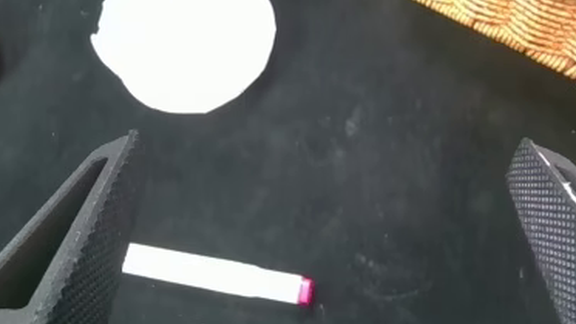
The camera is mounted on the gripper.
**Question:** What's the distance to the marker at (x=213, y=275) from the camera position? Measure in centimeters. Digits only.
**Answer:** 25.9

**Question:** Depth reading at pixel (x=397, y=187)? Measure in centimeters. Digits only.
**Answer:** 26.5

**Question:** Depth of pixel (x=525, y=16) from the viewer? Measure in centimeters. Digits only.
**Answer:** 25.3

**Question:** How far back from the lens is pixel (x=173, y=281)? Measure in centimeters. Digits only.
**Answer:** 26.1

